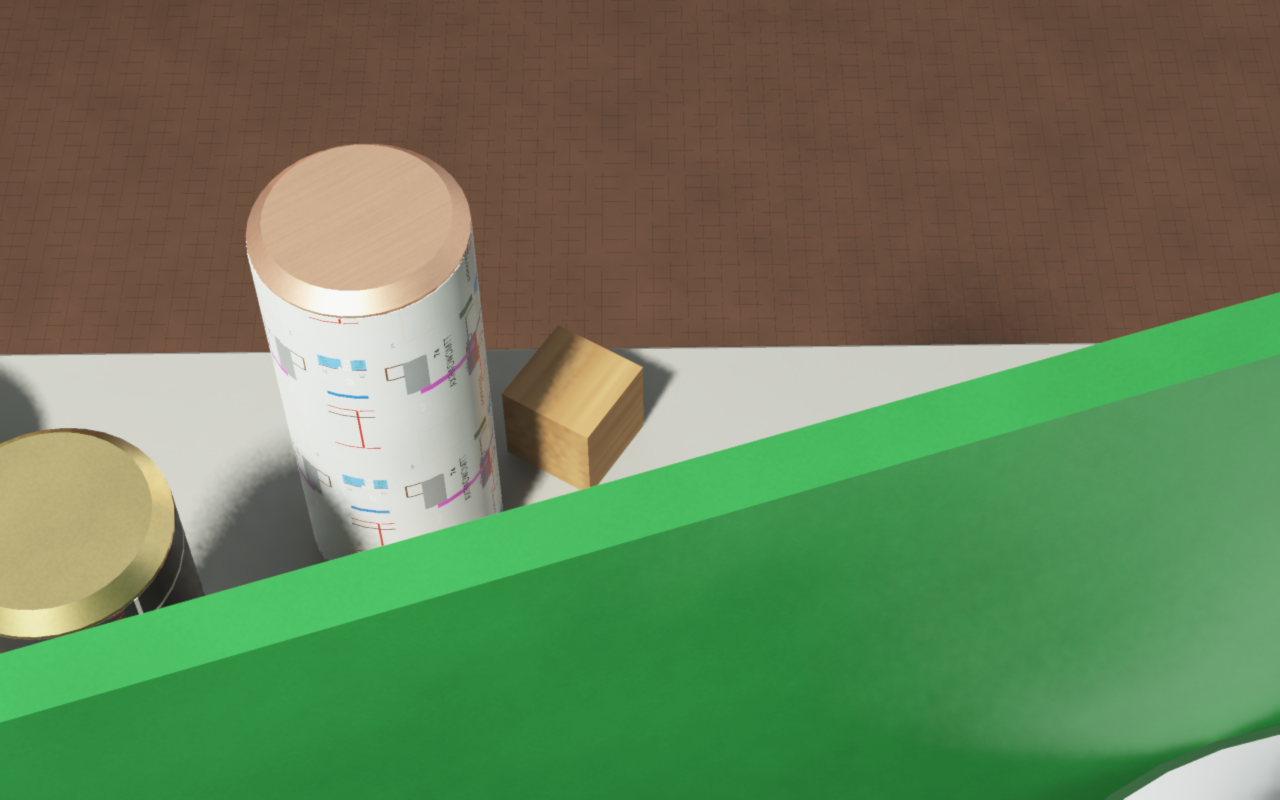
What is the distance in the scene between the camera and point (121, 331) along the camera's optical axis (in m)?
1.738

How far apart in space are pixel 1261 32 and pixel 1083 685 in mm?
1548

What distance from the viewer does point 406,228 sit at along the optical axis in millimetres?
524

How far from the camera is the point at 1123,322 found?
1.734 meters

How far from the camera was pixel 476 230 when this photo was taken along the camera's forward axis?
1.795m

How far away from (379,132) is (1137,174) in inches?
24.42

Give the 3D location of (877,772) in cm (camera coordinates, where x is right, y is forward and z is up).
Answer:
(5.1, 47.8, -7.9)

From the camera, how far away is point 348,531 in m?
0.594

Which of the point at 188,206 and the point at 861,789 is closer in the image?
the point at 861,789

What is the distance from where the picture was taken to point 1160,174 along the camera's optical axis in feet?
5.978

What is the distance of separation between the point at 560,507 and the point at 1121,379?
100 mm

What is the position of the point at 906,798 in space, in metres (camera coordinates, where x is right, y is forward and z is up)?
(0.059, 0.494, -0.088)

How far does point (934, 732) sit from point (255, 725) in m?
0.157

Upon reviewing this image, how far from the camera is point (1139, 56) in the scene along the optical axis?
190.0cm

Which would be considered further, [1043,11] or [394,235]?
[1043,11]

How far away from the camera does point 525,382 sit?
2.063 ft

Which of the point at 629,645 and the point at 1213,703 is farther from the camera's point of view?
the point at 1213,703
